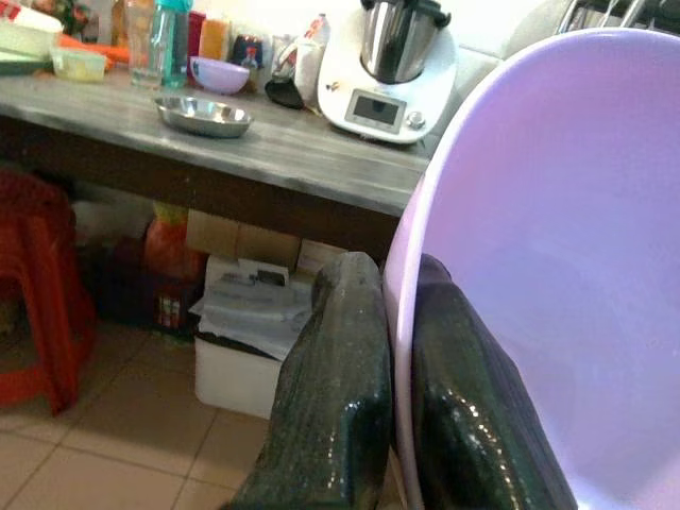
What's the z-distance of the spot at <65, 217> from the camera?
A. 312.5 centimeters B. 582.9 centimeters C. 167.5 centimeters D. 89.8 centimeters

D

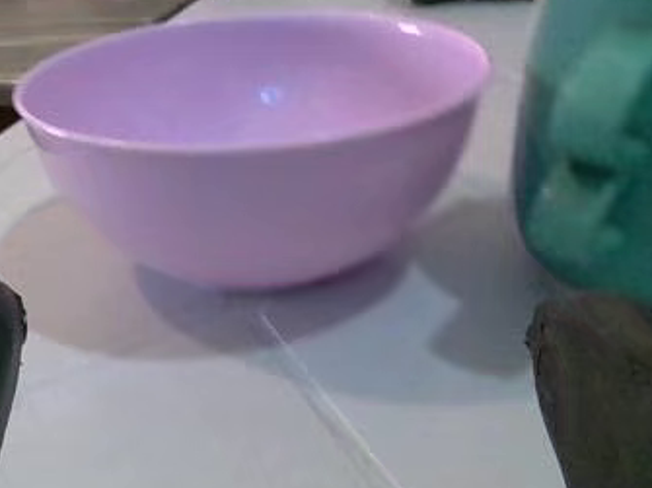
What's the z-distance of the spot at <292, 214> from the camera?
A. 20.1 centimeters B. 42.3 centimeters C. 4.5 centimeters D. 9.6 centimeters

A

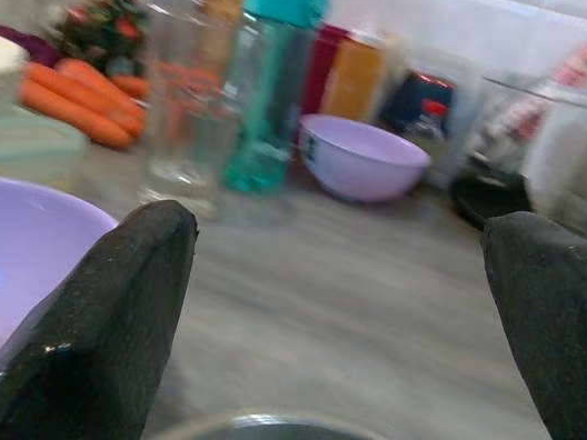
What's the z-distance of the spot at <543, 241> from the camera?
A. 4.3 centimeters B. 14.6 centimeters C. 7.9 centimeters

C

